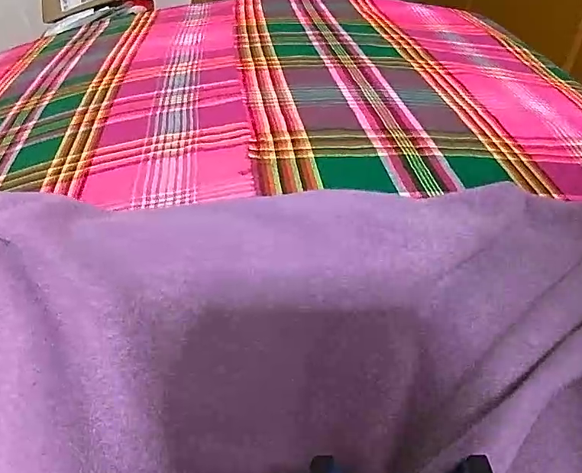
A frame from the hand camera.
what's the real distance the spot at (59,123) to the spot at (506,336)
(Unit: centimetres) roughly 32.9 cm
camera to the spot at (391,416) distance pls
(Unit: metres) Looks like 0.131 m.
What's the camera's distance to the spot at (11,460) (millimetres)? The camera is 108 mm from the spot at (11,460).
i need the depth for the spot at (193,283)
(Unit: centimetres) It's roughly 15.7 cm from the lens.
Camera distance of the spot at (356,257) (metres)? Close to 0.171 m.
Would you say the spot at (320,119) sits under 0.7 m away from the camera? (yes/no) Yes.
